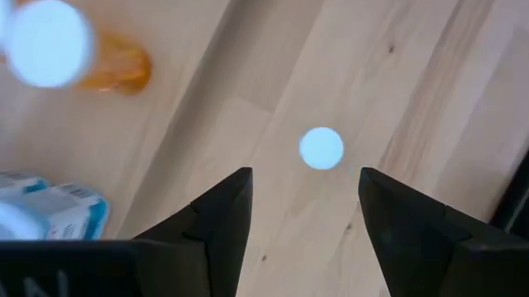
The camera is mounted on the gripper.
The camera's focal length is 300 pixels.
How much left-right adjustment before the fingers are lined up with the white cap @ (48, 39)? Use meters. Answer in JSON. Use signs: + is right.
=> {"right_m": -0.125}
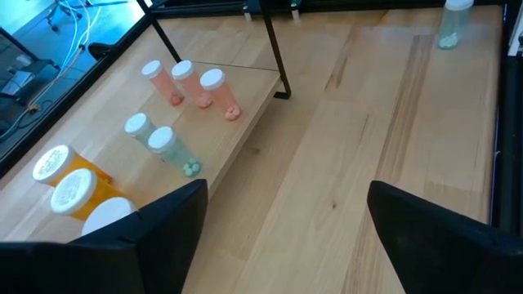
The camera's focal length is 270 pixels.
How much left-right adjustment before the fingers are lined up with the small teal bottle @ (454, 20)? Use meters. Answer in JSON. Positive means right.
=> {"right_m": 0.219}
